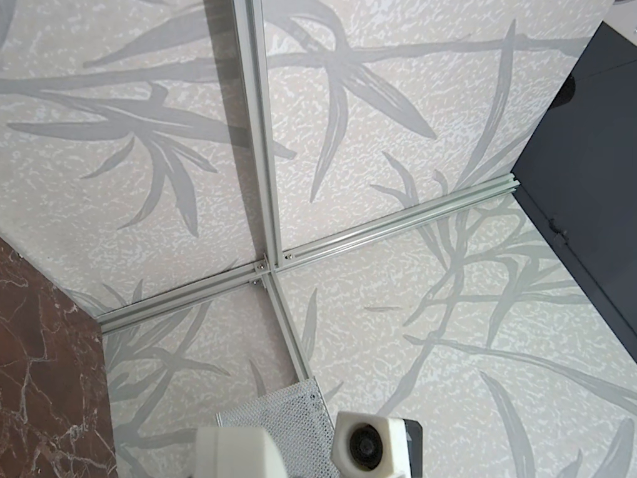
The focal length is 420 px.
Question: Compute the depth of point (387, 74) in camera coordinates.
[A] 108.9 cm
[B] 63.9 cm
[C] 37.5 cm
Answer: [B] 63.9 cm

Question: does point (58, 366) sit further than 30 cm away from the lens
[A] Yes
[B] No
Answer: [A] Yes

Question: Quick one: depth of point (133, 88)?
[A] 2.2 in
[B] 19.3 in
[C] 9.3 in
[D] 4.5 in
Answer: [B] 19.3 in

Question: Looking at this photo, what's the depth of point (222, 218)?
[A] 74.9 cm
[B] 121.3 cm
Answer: [A] 74.9 cm

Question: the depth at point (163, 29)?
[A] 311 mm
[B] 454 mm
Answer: [B] 454 mm

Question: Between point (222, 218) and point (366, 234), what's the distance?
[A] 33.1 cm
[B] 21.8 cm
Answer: [A] 33.1 cm

